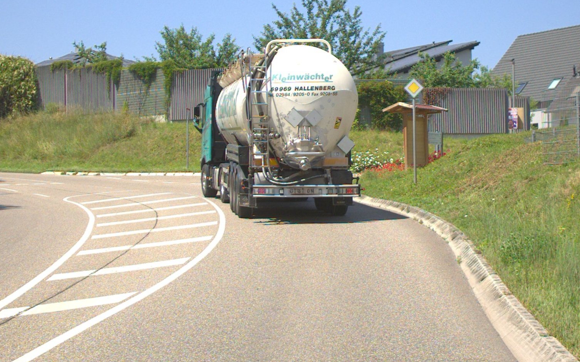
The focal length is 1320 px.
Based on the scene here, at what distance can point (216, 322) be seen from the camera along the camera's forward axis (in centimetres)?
1248

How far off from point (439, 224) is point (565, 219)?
992 centimetres

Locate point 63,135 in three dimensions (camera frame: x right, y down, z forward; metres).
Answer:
(-13.64, -2.70, 79.61)

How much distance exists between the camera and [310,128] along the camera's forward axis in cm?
2718

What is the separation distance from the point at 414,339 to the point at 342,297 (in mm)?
3208

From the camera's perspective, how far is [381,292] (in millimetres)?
15320

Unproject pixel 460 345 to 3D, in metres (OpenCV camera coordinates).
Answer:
(1.42, 1.36, 11.00)

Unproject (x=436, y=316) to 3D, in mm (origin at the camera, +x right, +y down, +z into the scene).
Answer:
(1448, 1321, 13006)

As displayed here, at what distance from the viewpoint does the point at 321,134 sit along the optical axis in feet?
89.3

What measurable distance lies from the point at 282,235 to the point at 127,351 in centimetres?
1461

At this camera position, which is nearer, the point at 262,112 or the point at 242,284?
the point at 242,284

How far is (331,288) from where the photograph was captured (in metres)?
15.6

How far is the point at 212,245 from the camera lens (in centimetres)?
2232

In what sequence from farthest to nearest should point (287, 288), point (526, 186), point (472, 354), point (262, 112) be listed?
1. point (262, 112)
2. point (526, 186)
3. point (287, 288)
4. point (472, 354)

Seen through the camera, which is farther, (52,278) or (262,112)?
(262,112)

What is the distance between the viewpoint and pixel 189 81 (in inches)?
3039

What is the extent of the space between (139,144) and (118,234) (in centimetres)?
4961

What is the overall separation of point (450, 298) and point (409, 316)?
1.68m

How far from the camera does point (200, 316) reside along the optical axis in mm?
12870

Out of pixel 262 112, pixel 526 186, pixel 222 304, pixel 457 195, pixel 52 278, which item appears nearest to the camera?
pixel 222 304

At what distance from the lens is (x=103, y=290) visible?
1537 cm

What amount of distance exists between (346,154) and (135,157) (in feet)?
151

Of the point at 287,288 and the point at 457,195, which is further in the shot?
the point at 457,195
